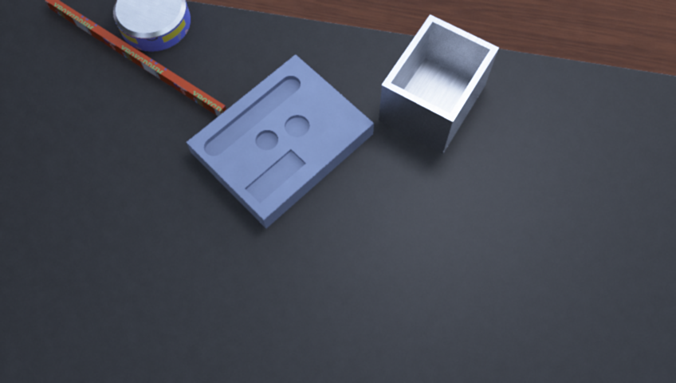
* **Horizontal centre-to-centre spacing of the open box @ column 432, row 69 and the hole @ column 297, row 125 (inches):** 6.2
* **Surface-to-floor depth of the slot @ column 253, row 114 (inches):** 0.3
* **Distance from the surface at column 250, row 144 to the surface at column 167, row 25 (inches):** 7.1
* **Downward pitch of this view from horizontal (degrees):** 67
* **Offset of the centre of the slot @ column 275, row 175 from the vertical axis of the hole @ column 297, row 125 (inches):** 2.5
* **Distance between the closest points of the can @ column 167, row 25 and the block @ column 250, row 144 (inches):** 4.8
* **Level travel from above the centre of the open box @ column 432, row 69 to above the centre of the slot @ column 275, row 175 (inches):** 7.9
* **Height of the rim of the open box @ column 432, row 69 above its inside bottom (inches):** 2.7
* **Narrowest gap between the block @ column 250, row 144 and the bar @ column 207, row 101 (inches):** 0.3
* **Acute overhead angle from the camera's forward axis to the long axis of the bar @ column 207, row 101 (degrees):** 54
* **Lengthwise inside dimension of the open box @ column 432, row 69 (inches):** 3.6
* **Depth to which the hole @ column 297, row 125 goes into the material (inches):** 0.2
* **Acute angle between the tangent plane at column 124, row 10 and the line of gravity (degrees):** 90
